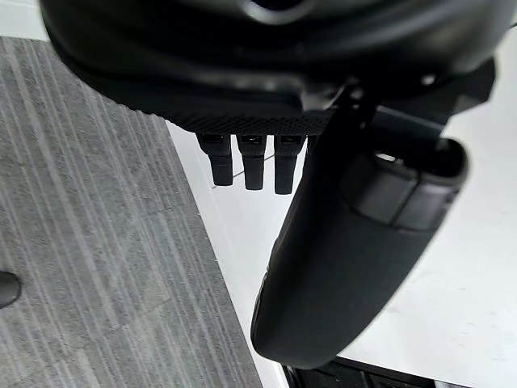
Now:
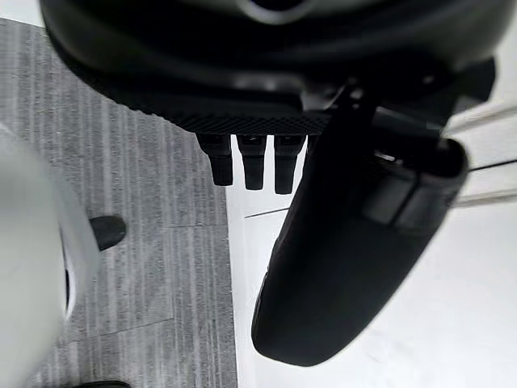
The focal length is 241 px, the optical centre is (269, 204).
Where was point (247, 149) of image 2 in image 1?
on the gripper
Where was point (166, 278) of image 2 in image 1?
[152, 265]
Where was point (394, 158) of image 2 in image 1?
on the gripper
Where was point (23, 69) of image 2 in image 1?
out of view
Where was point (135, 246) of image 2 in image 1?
[110, 242]
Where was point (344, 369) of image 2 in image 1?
hidden
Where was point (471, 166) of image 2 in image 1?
hidden
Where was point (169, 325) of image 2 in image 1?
[168, 305]
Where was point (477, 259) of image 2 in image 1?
hidden
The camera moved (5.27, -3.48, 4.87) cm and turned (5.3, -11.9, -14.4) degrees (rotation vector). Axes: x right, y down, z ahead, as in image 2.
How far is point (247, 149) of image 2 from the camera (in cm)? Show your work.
Same point in image 1: it moves with the camera, so can't triangulate
Estimated depth ≈ 12.7 cm
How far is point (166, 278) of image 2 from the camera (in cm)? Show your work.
Same point in image 1: (152, 265)
Lens distortion: small
Without the rotation = (152, 265) rotated by (-5.3, 11.9, 14.4) degrees = (194, 260)
Disparity in x = 194 − 166 = 28 px
Pixels from centre = 194 − 269 = -75 px
Depth = (focal length × move right − pixels from centre × move ahead) / disparity = (241 × 5.27 − (-75) × 4.87) / 28 = (1270.07 − (-365.25)) / 28 = 1635.32 / 28 = 58.4 cm
